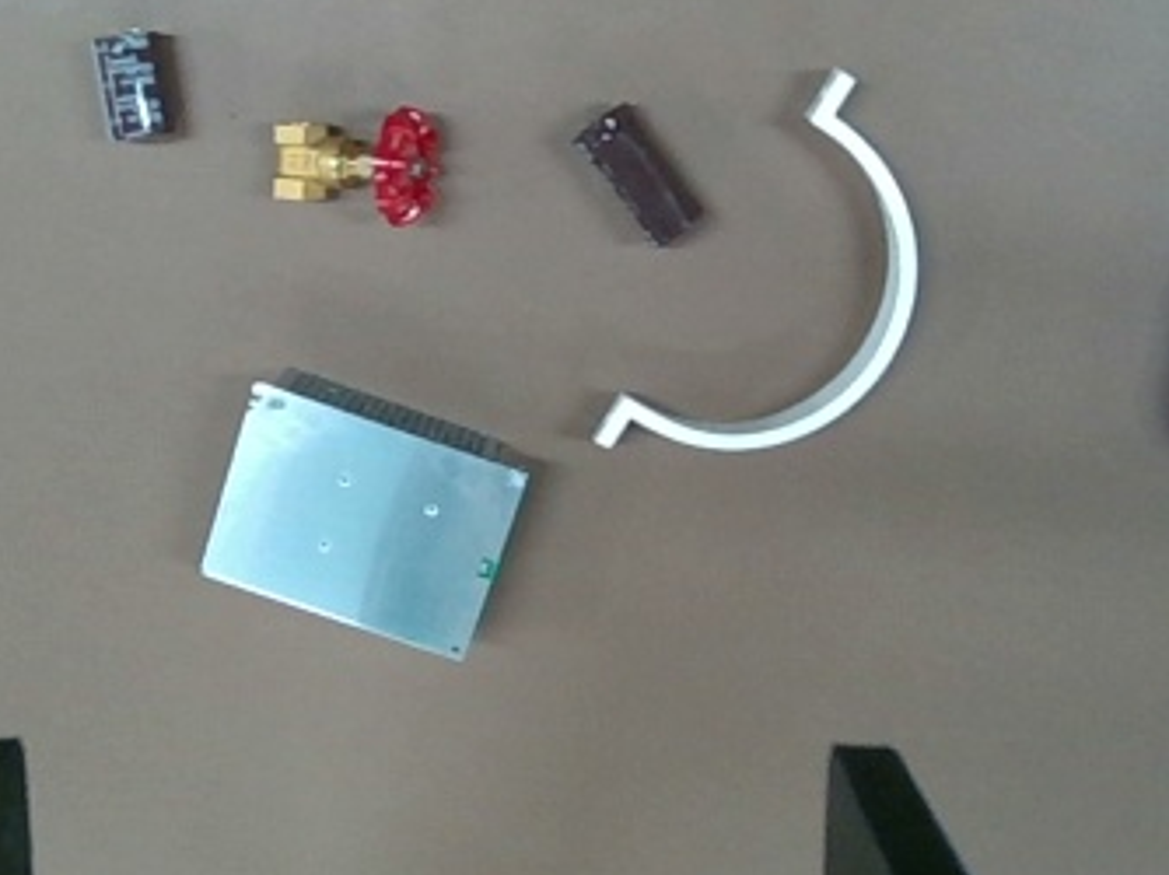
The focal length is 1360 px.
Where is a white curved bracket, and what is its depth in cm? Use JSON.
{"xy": [785, 428], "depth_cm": 61.6}
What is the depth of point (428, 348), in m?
0.64
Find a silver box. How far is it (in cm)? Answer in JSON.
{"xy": [365, 516], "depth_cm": 62.1}
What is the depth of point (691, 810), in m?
0.68
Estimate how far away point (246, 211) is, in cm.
63.5
